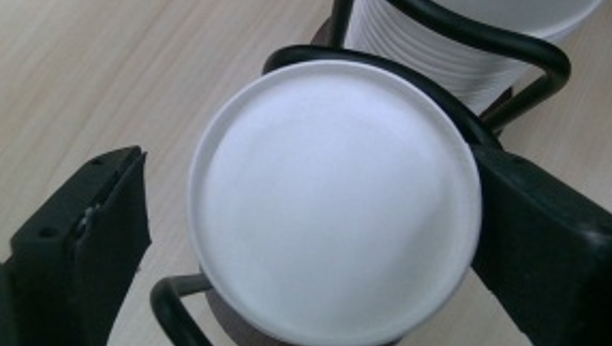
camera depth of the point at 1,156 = 23.8 cm
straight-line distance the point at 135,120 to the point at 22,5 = 10.8 cm
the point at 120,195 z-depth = 8.1 cm
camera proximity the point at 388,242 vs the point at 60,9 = the point at 388,242
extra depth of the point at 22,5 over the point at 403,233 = 15.8 cm
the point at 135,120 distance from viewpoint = 24.5 cm
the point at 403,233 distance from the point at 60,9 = 25.5 cm
